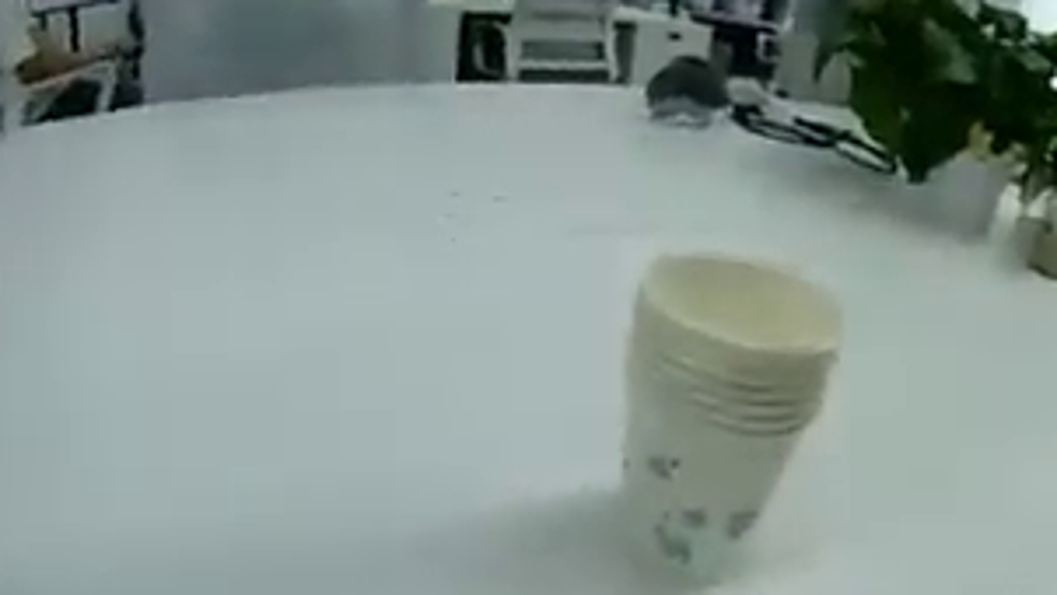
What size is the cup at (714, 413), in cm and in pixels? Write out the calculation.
True span ~ 12.3 cm
Edges: (676, 567), (752, 265)
Apparent span = sqrt((752 - 676)**2 + (567 - 265)**2) = 311 px
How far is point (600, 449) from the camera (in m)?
0.360
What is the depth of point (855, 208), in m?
0.784
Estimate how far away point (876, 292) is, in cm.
58.1
